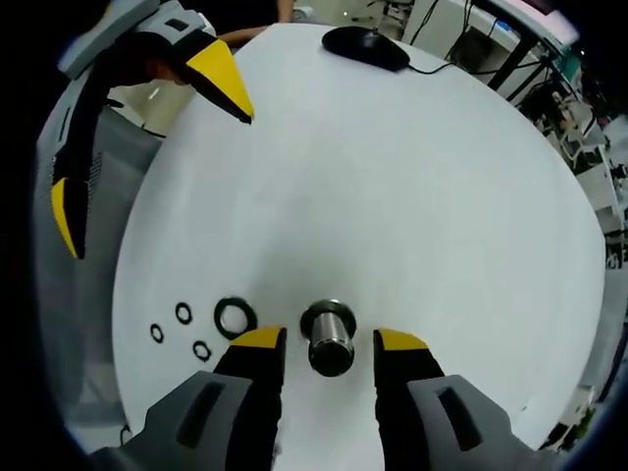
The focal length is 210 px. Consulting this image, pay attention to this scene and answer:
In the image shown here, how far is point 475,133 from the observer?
164 millimetres

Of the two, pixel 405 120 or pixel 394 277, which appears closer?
pixel 394 277

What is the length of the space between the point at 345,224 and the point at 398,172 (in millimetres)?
63

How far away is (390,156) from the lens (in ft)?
0.515

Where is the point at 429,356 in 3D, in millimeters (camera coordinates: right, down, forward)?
(46, 49, 70)

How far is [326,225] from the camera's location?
149mm

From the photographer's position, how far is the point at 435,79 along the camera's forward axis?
176 millimetres

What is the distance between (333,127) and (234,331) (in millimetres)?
184

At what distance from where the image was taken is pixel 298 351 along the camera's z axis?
0.136 metres

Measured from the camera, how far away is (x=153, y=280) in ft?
0.467

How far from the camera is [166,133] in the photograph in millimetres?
168

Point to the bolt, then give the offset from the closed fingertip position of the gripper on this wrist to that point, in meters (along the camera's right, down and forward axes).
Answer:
(329, 339), offset (-0.001, -0.023, -0.050)

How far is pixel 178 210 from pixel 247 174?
0.072 meters

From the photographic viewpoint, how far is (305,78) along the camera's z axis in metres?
0.172

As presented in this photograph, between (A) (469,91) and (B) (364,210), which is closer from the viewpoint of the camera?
(B) (364,210)

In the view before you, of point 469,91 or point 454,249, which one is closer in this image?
point 454,249

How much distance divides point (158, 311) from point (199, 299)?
0.054m

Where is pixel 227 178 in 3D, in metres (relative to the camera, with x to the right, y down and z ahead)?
(-0.077, -0.051, 0.155)
